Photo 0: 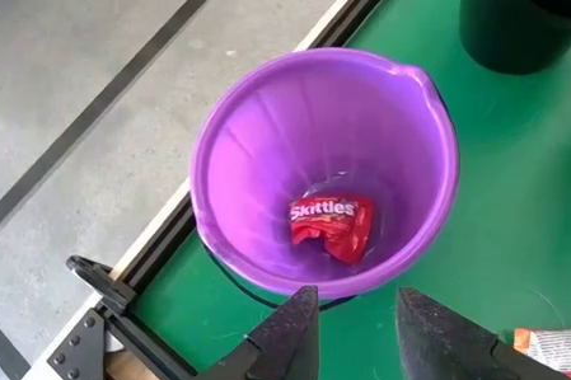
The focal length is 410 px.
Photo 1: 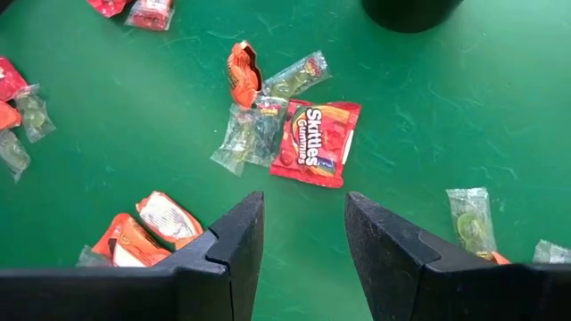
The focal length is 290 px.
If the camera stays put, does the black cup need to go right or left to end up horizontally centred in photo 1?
left
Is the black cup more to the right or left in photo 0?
right
